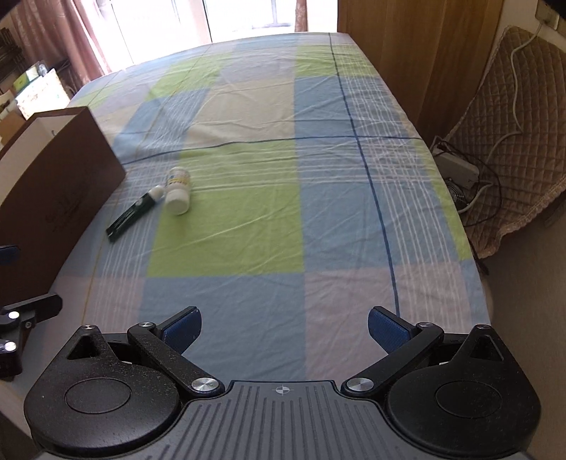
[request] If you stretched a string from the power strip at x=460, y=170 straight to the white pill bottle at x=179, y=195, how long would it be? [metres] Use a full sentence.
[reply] As the crow flies, the power strip at x=460, y=170 to the white pill bottle at x=179, y=195 is 0.737 m.
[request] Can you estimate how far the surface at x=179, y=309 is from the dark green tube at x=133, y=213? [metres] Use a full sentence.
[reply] The segment joining the dark green tube at x=133, y=213 and the surface at x=179, y=309 has a length of 0.126 m.
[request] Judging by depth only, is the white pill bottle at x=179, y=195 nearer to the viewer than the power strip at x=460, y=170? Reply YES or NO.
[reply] YES
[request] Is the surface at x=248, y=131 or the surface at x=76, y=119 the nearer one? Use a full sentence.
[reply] Weighing the surface at x=248, y=131 against the surface at x=76, y=119 for camera distance, the nearer is the surface at x=76, y=119.
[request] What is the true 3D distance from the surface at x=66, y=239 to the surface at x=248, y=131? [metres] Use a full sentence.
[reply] The real-world distance between the surface at x=66, y=239 and the surface at x=248, y=131 is approximately 0.272 m.
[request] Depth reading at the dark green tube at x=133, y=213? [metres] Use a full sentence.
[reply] The z-distance from the camera to the dark green tube at x=133, y=213 is 0.258 m.
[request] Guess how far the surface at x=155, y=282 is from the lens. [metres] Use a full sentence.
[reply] In camera coordinates, the surface at x=155, y=282 has a depth of 0.227 m.
